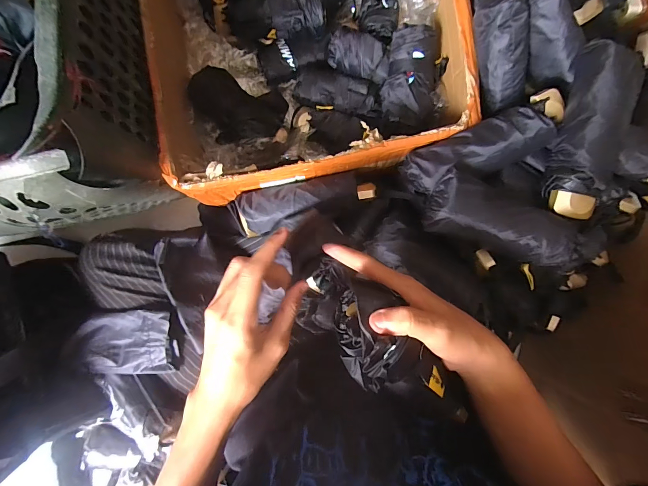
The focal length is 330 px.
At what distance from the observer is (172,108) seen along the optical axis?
413 mm

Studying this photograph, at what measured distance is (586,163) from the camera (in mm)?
325

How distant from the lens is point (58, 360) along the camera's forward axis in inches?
16.65

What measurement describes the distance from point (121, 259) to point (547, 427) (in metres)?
0.50

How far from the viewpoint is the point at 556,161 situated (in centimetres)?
34.5

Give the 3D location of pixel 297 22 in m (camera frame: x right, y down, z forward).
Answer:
(-0.038, -0.322, 0.478)

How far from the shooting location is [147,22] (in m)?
0.38

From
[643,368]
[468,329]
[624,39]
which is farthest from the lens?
[624,39]

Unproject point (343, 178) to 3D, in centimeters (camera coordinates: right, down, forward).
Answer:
(2.4, -7.7, 39.0)

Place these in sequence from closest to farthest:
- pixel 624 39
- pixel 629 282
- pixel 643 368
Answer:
pixel 643 368 < pixel 629 282 < pixel 624 39

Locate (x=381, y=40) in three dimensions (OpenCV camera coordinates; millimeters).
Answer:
(86, -301, 487)

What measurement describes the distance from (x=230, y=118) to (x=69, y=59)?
26.2cm

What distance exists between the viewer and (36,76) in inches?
9.19

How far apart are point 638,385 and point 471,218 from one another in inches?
10.49

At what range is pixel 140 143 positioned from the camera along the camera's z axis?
36.9 cm

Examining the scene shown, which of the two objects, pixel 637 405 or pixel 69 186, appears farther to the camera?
pixel 637 405

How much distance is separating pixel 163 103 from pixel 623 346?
0.61m

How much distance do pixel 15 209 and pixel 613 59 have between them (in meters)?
0.56

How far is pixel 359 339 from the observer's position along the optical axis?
236 mm

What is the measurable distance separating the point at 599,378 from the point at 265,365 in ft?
1.35

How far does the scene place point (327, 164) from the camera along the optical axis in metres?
0.38

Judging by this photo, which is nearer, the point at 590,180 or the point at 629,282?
the point at 590,180

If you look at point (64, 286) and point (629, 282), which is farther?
point (64, 286)
